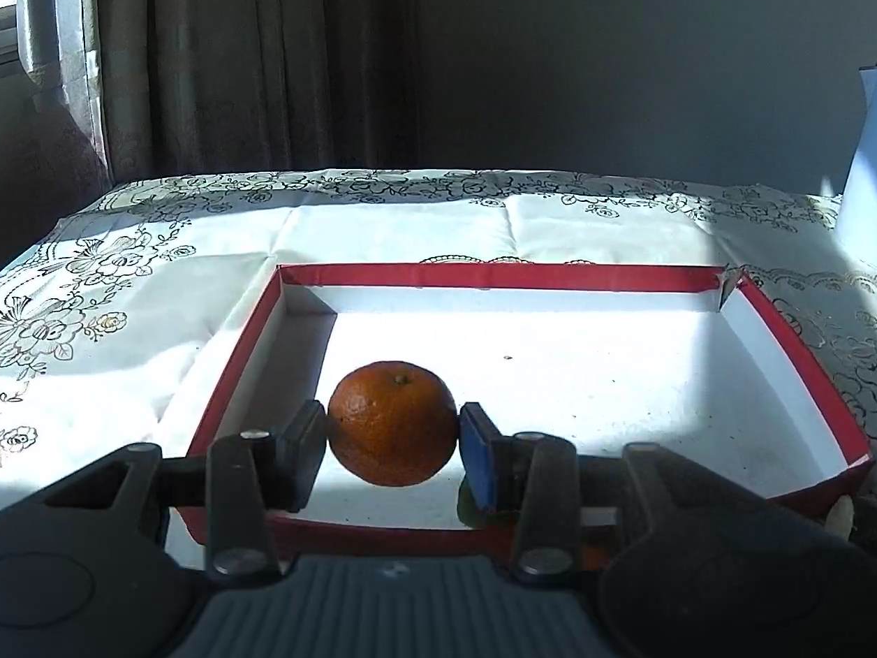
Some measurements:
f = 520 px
Q: The orange: how wide?
A: About 0.034m.
